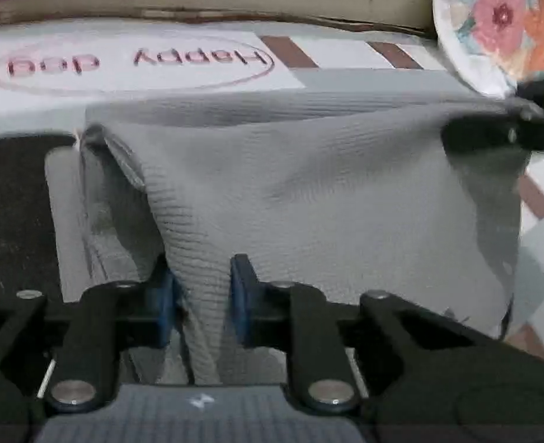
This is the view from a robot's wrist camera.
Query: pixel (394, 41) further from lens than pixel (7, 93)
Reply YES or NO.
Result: YES
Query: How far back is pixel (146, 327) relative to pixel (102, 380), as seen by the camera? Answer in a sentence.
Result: The range offset of pixel (146, 327) beyond pixel (102, 380) is 0.033 meters.
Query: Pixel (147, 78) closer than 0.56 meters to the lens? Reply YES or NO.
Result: YES
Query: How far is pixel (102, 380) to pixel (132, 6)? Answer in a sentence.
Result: Pixel (102, 380) and pixel (132, 6) sit about 0.451 meters from each other.
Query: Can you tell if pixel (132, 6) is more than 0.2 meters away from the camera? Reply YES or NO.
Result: YES
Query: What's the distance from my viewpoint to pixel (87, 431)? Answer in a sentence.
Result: The distance between the lens and pixel (87, 431) is 0.054 meters.
